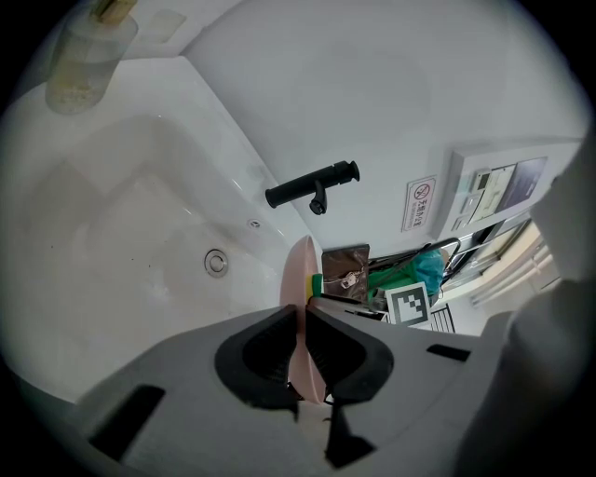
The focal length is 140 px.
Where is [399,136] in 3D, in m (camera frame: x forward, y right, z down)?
(0.261, 0.251, -0.251)

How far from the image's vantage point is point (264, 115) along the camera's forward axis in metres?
0.24

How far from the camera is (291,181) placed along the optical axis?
0.28 meters

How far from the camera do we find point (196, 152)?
0.553 feet

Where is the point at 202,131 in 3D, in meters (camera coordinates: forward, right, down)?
(0.164, -0.150, -0.165)

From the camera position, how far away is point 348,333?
0.06 meters

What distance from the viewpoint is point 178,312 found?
0.592 feet

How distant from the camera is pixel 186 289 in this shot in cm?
20.6

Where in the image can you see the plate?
[299, 265]

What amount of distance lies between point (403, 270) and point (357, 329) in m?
0.82

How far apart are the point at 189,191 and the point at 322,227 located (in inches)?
16.60

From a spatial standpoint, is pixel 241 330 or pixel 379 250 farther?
pixel 379 250

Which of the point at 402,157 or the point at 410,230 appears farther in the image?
the point at 410,230

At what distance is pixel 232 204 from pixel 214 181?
5.5 cm

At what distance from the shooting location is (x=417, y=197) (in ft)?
1.31

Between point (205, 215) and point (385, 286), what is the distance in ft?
2.85

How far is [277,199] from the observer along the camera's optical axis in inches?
11.73

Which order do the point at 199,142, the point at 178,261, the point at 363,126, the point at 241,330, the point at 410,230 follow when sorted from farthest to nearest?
1. the point at 410,230
2. the point at 363,126
3. the point at 178,261
4. the point at 199,142
5. the point at 241,330

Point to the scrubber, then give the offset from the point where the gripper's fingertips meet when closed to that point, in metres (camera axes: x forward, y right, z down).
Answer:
(317, 283), offset (0.116, 0.023, 0.025)
